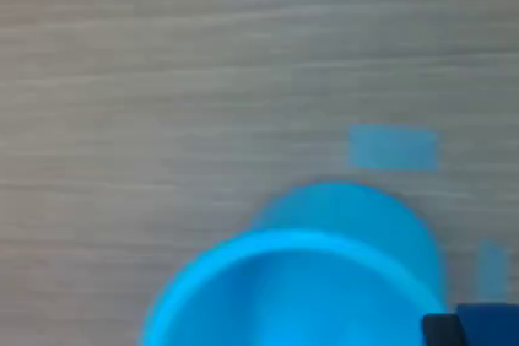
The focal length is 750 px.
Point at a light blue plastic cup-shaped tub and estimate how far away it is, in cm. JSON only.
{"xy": [311, 302], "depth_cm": 29.7}
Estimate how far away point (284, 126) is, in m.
0.289
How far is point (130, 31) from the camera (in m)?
0.287
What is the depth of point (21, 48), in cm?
29.4
